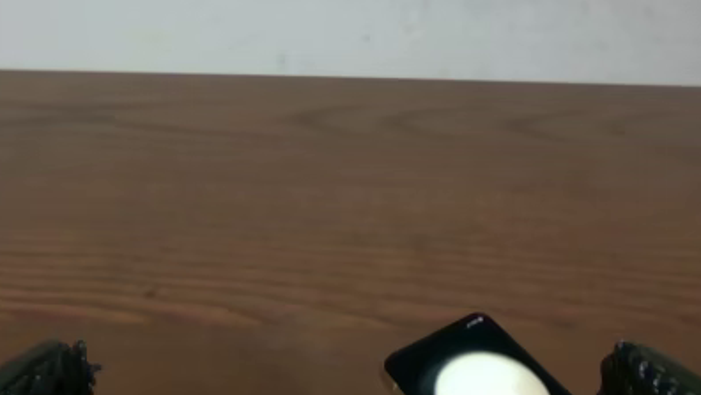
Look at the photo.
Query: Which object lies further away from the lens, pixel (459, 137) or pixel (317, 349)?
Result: Pixel (459, 137) is further.
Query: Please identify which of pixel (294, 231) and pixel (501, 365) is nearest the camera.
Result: Pixel (501, 365) is the nearer one.
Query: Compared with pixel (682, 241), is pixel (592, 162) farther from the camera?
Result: Yes.
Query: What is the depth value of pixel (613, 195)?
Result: 440mm.
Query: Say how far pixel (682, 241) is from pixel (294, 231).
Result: I'd say 266mm.
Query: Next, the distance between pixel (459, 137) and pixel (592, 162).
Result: It comes to 113mm.
